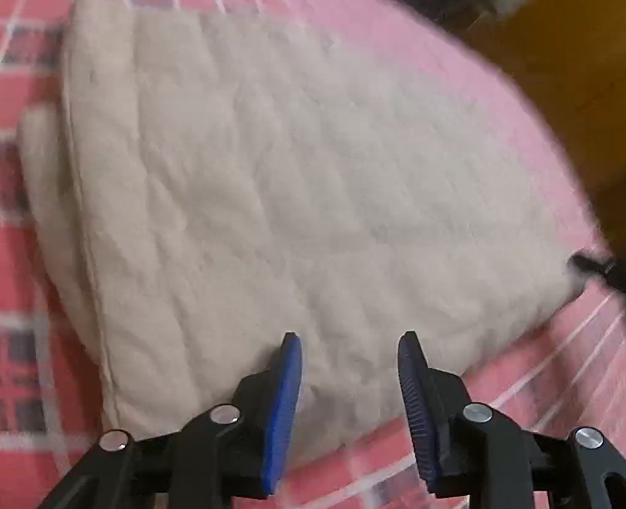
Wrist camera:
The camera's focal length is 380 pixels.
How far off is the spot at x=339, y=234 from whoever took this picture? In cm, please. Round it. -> The camera is separated from the spot at x=339, y=234 by 18 cm.
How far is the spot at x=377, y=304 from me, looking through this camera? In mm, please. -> The range from the camera to the spot at x=377, y=304 is 169 mm.
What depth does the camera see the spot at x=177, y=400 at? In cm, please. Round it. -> Looking through the camera, the spot at x=177, y=400 is about 10 cm away.
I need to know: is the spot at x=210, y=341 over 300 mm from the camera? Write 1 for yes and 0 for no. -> 0
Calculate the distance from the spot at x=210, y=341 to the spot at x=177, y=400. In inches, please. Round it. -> The straight-line distance between the spot at x=210, y=341 and the spot at x=177, y=400 is 1 in.
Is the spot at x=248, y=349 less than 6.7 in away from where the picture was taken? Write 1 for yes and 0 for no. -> 1
